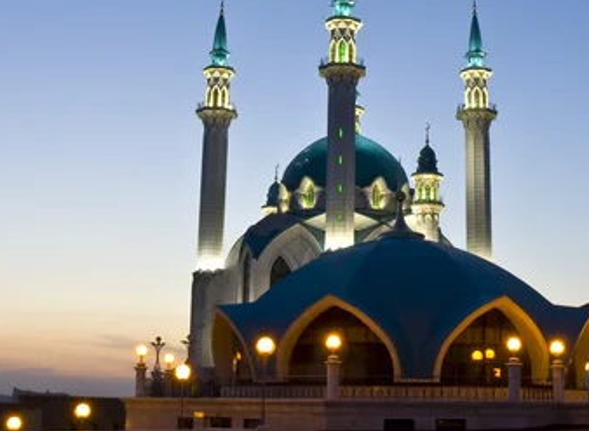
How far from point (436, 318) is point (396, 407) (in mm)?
13485

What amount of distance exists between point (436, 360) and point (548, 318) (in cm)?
707

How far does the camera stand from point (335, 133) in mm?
62514

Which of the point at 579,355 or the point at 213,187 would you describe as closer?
the point at 579,355

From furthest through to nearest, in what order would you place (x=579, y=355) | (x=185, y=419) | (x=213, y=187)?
(x=213, y=187) > (x=579, y=355) > (x=185, y=419)

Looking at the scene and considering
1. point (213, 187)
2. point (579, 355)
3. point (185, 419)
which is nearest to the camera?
point (185, 419)

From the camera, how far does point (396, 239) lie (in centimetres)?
5339

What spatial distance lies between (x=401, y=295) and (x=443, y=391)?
1151 centimetres

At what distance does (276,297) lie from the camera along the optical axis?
5142cm

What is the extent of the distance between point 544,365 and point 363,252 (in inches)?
415

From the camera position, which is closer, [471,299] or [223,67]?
[471,299]

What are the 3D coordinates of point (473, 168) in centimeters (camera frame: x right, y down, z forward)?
(1249, -327, 7018)

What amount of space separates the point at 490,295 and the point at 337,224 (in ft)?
55.0

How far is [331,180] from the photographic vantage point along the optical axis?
205ft

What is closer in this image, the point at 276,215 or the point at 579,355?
the point at 579,355

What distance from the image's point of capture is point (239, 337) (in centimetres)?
5158

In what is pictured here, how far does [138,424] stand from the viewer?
45.0 m

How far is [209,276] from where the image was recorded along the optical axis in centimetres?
6914

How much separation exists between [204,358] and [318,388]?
29.7m

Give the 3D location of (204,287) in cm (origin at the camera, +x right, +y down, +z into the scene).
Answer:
(-602, 480, 6927)

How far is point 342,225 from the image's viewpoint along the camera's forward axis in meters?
62.5

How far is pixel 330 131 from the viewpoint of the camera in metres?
62.9

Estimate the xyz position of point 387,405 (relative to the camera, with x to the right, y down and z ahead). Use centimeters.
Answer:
(312, 633, 3401)
